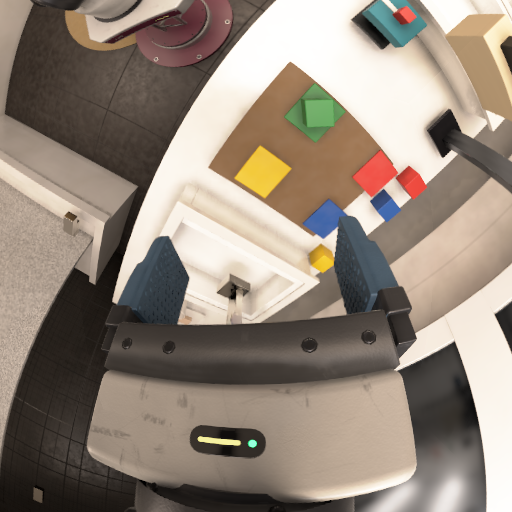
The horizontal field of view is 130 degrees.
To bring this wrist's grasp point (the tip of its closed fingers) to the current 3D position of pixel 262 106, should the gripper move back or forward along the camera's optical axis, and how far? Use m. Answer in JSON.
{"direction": "forward", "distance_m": 0.258}

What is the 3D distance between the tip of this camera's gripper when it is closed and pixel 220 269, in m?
0.617

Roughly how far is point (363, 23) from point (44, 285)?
5.263 feet

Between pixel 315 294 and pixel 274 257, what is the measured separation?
1.931ft

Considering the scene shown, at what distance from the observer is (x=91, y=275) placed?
4.635ft

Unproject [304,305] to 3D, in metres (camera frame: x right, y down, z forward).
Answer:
(0.241, 0.246, 1.087)

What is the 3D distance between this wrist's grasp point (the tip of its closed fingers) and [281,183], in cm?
42.1

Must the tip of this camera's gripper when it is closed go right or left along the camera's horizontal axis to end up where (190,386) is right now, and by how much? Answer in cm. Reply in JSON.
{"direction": "left", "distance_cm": 1.8}

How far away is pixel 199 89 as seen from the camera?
102.7 centimetres

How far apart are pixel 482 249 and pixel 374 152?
38.1cm

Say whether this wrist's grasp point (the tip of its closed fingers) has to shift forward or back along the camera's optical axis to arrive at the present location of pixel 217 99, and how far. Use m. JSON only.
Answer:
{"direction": "forward", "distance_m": 0.266}

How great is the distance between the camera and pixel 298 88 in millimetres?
359

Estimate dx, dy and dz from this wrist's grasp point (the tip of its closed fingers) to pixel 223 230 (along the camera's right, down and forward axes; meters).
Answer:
(-0.072, -0.054, 0.368)

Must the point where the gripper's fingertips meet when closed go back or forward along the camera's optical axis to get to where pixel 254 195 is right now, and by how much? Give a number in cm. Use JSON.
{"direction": "forward", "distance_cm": 40.6}

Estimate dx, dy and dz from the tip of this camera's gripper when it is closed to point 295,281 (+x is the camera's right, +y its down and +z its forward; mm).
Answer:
(111, 75, 493)

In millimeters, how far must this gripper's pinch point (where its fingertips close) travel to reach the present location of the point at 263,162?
396

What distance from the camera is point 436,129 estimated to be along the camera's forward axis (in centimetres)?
36.5

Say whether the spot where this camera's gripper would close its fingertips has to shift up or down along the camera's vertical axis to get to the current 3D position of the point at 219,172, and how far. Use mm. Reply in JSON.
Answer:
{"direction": "up", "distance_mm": 190}

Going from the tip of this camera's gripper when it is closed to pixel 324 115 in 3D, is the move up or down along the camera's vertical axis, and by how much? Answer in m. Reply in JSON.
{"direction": "up", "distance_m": 0.257}

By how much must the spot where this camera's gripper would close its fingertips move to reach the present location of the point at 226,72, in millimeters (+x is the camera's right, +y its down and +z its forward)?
(-60, -374, 224)
